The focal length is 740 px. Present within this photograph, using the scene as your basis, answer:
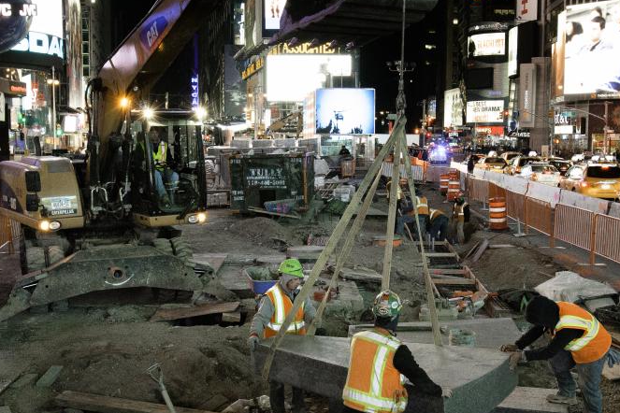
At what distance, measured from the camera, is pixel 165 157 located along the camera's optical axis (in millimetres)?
13780

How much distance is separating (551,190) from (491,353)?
58.9 feet

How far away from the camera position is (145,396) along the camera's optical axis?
8.52m

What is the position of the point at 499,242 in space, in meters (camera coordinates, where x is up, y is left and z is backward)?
(-0.96, -5.06, -19.48)

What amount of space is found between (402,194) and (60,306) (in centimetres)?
1381

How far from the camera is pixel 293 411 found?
26.5 ft

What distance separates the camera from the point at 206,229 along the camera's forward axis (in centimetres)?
2238

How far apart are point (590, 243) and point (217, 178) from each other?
69.5 ft

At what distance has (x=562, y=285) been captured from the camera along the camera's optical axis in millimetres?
11577

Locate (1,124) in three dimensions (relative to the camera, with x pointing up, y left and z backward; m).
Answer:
(4.11, 15.54, -38.14)

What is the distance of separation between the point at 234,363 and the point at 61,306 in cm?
431

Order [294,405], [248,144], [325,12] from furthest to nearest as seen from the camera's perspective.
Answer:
[248,144] → [294,405] → [325,12]

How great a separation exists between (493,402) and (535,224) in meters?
15.7

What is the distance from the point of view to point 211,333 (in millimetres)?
10726

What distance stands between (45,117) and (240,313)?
6604 cm

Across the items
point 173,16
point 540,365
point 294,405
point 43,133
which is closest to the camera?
point 294,405

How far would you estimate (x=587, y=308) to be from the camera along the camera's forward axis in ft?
36.2

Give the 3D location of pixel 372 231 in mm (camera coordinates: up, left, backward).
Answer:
(-742, -1876, -21990)

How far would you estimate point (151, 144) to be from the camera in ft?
43.1

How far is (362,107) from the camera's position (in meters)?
69.8

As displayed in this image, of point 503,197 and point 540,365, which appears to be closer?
point 540,365

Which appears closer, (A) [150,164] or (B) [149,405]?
(B) [149,405]
